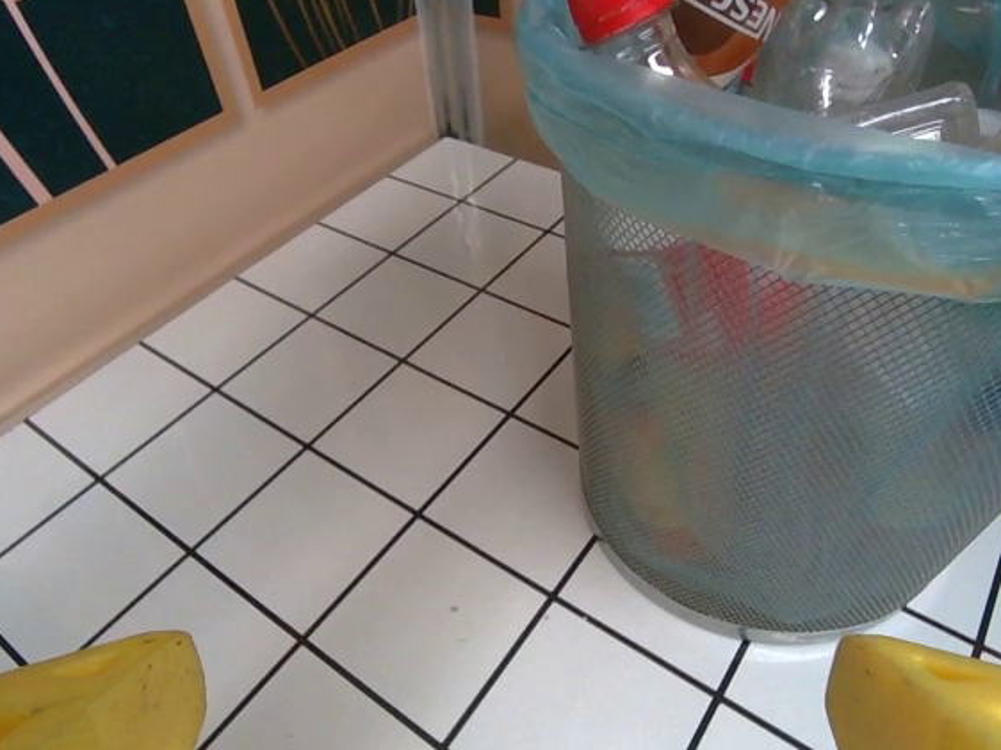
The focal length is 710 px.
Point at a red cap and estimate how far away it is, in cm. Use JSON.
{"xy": [597, 20], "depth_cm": 22.4}
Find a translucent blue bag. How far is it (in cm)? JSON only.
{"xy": [814, 198], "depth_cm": 16.1}
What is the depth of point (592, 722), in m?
0.350
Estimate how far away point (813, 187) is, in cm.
15.9
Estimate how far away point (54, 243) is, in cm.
52.2
